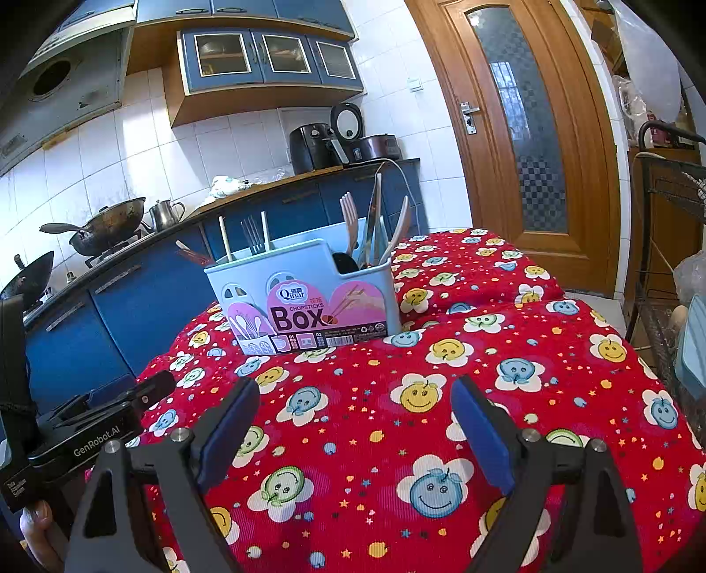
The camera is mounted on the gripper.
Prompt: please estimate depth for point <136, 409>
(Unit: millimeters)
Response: 111 mm

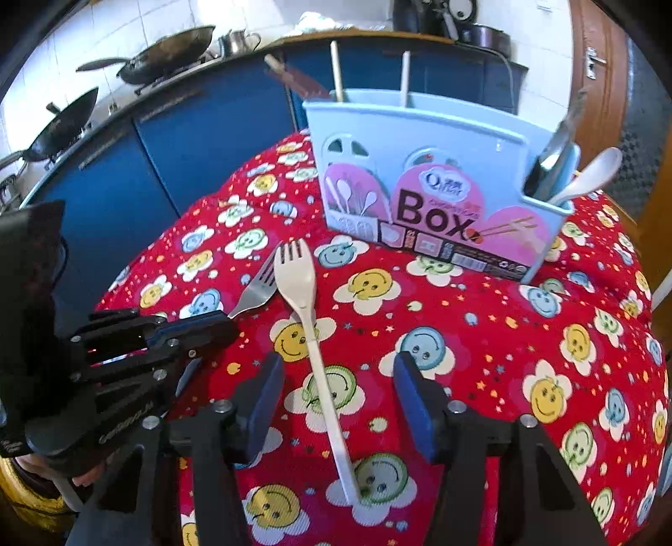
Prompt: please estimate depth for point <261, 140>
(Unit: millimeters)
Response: 557 mm

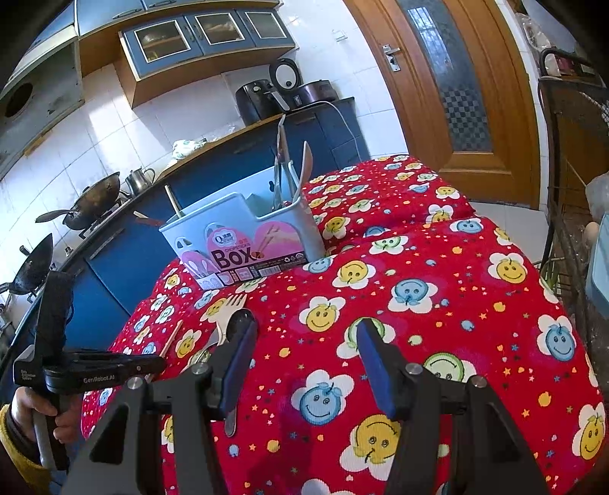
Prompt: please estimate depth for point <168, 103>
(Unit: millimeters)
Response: 927 mm

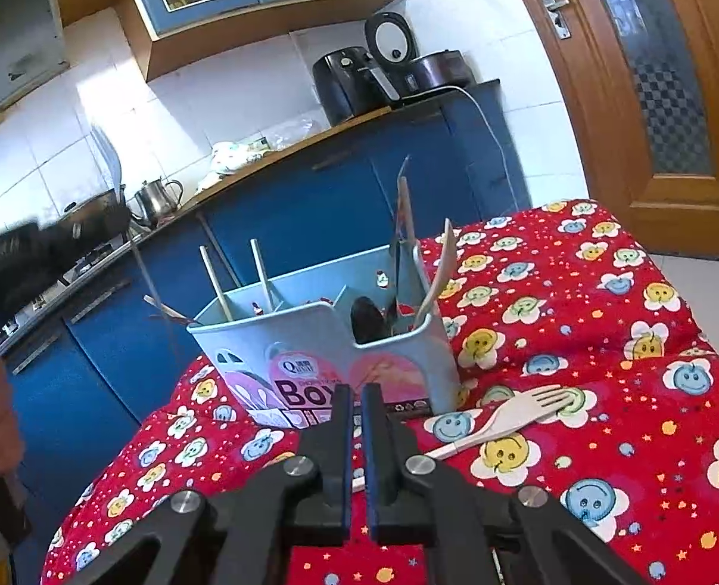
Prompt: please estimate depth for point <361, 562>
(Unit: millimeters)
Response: 156 mm

